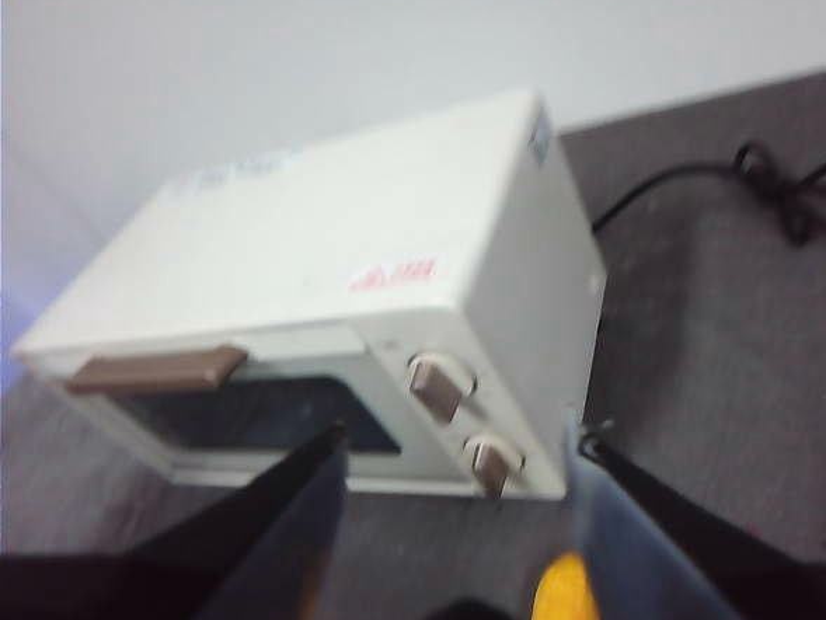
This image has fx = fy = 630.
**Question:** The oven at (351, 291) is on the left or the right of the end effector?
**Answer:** left

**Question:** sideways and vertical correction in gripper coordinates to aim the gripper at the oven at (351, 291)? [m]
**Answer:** left by 0.054 meters, then down by 0.030 meters

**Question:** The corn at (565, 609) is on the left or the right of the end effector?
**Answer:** right

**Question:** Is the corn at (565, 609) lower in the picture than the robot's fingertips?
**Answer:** yes

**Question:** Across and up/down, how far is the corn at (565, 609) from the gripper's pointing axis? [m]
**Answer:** right by 0.057 meters, then down by 0.196 meters

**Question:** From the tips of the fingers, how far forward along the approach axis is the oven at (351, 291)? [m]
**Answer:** approx. 0.188 meters

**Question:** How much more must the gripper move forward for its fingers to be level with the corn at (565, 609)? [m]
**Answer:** approx. 0.145 meters

